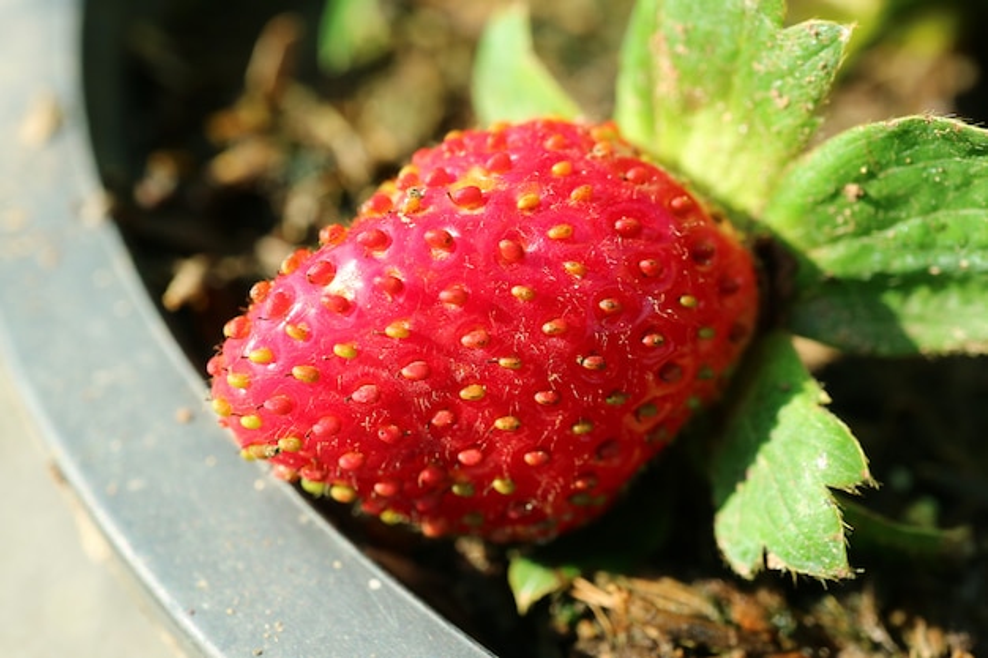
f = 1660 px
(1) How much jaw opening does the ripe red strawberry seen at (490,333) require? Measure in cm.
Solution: 2.2
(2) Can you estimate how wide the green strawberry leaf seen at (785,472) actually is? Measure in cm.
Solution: 0.9
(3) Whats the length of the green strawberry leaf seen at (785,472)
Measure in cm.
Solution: 1.3
